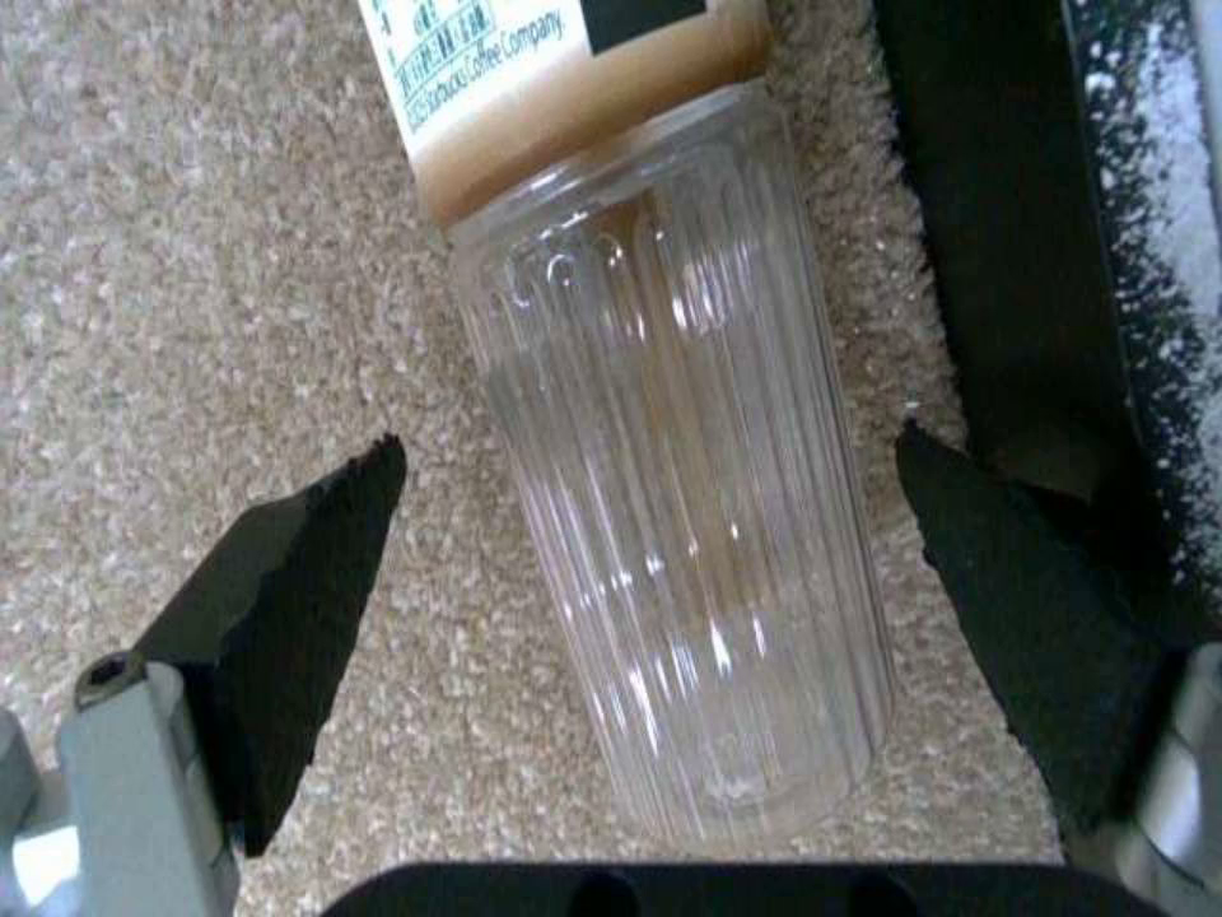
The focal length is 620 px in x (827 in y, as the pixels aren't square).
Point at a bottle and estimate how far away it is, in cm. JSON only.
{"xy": [600, 154], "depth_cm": 7.3}
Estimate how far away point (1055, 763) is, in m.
0.086
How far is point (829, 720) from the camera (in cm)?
10.5
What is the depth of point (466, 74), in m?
0.071
